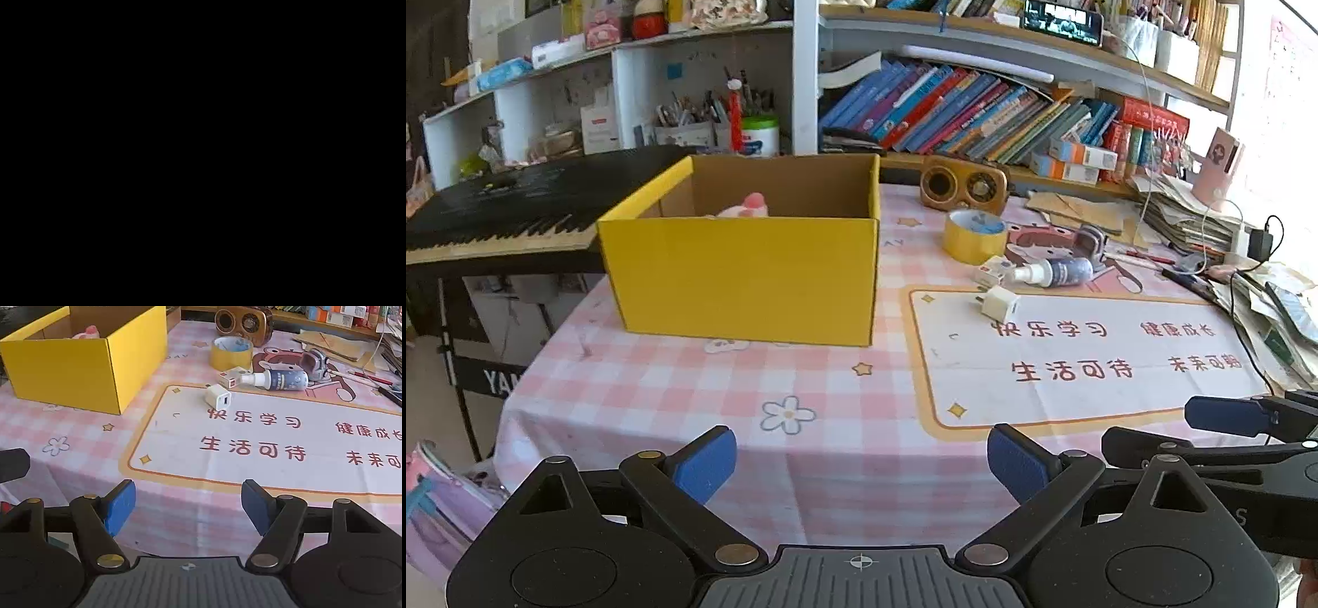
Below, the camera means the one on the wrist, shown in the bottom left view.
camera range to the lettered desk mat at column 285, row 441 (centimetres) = 32.8
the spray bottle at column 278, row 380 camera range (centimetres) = 40.7
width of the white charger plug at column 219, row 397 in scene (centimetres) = 4.1
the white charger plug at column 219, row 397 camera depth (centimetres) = 36.7
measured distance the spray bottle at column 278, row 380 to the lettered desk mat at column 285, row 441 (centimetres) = 12.4
